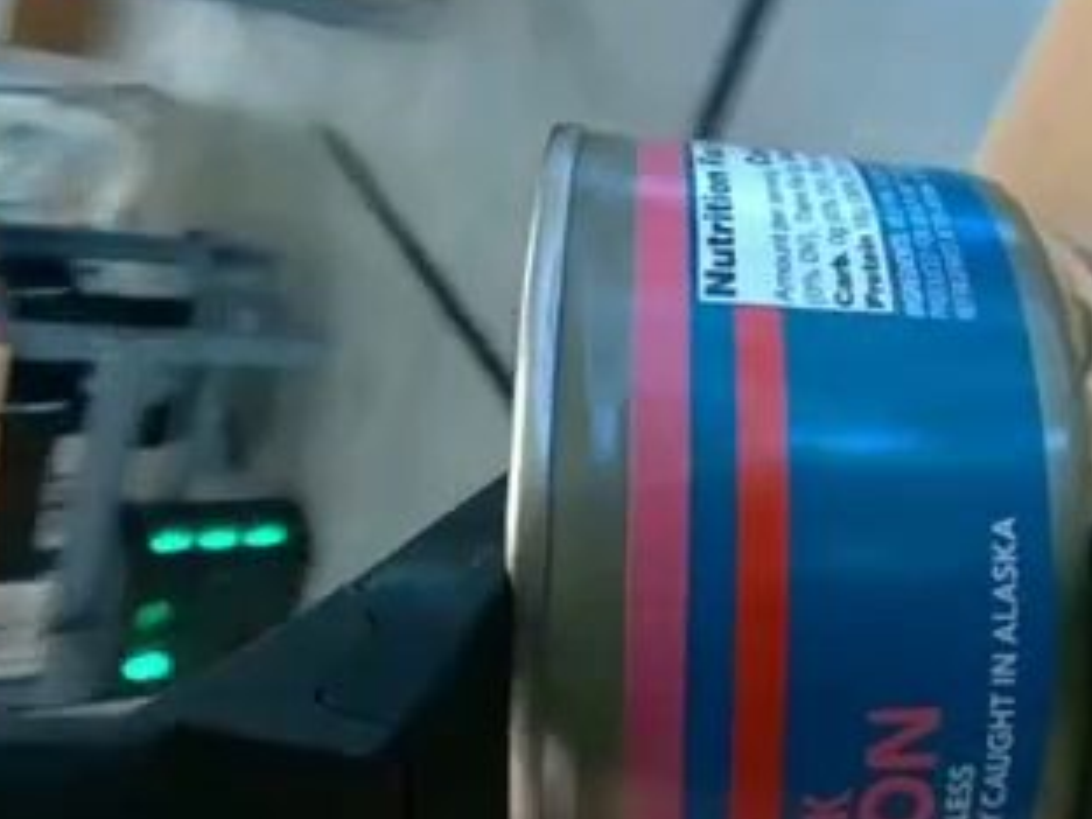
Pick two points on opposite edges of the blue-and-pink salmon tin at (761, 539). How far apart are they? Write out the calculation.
Real span ≈ 4.3 cm
Endpoints: (509, 526), (1089, 556)
Apparent span = √((1089 − 509)² + (556 − 526)²) = 581 px
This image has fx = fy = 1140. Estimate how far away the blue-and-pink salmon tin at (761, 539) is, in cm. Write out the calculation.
Distance from the camera = focal length × real span / apparent span = 1140 × 4.3 / 581 = 8.4 cm
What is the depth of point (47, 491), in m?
2.820
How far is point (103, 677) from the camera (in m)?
2.927
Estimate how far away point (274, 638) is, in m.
0.065
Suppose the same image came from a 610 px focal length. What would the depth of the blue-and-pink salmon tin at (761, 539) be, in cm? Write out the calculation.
Distance from the camera = focal length × real span / apparent span = 610 × 4.3 / 581 = 4.5 cm
